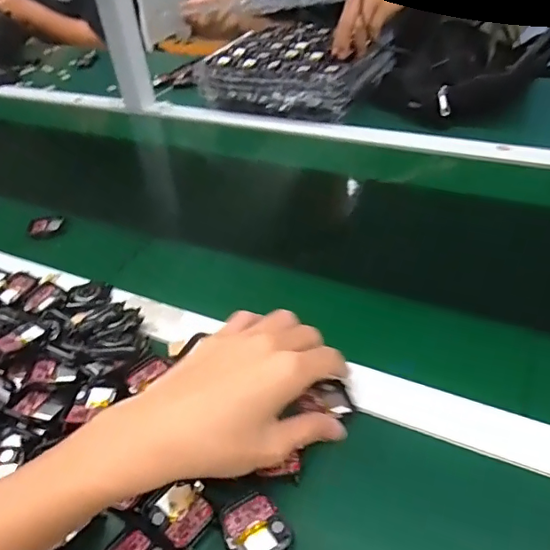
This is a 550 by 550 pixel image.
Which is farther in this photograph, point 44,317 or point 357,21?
point 357,21

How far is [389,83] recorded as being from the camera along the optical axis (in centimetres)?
87.0

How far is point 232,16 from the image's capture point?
1066 millimetres

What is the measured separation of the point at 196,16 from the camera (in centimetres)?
101.3

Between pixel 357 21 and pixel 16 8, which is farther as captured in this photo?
pixel 16 8

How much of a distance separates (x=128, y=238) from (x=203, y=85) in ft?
1.221

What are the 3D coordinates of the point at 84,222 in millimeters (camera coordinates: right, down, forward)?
(-239, -66, 635)

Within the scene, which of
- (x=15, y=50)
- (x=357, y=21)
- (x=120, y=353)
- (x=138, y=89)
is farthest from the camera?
(x=15, y=50)

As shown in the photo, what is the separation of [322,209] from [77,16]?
1125 millimetres

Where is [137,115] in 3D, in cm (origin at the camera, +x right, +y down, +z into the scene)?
(-25.0, -28.9, 91.8)

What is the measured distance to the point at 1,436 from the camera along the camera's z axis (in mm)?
389

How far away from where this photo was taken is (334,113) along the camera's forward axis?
2.622 ft

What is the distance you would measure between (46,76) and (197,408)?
1.072 meters

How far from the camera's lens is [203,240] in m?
1.017

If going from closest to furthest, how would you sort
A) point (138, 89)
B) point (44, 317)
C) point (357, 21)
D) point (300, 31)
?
point (44, 317), point (357, 21), point (138, 89), point (300, 31)

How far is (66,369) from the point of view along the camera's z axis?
0.426 m

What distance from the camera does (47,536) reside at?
0.270m

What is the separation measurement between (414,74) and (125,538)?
73.4cm

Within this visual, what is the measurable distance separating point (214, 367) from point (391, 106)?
0.703 m

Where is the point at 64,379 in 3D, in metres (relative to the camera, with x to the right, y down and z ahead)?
(-0.172, 0.085, 0.412)

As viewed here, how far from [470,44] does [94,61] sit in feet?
2.725

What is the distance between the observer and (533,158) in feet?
2.189

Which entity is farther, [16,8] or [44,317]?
[16,8]
